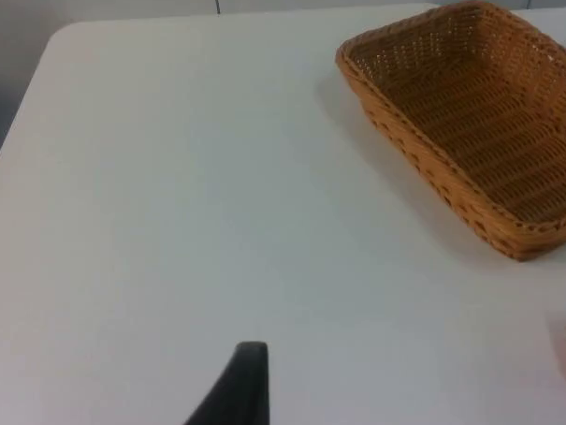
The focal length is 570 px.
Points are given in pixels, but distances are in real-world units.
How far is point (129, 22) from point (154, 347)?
47.1 centimetres

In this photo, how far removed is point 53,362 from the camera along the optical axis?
433 mm

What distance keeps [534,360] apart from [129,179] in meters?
0.385

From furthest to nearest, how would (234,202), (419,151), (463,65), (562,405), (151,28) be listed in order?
1. (151,28)
2. (463,65)
3. (234,202)
4. (419,151)
5. (562,405)

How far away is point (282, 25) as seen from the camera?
722mm

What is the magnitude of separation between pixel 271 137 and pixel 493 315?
27.6cm

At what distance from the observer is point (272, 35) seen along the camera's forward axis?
27.90 inches

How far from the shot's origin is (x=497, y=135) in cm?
55.7

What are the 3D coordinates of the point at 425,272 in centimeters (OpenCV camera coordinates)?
(11.7, 5.0, 47.1)

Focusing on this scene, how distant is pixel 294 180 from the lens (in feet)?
1.792

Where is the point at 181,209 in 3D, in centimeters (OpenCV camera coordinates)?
(-9.4, -0.3, 52.9)

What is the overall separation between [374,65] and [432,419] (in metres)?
0.358

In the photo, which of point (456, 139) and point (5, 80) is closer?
point (456, 139)

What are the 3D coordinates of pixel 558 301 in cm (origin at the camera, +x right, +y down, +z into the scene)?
(21.4, 6.9, 44.7)

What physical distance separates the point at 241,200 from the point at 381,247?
0.446 ft

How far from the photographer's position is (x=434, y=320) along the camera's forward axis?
1.447ft

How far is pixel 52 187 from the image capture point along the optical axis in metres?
0.554

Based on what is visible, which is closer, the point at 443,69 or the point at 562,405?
the point at 562,405

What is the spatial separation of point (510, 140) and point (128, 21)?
0.489 meters

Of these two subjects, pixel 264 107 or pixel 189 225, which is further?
pixel 264 107

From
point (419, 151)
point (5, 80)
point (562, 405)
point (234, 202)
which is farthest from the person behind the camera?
point (5, 80)

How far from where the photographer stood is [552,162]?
528mm

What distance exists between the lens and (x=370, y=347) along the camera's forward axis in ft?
1.407
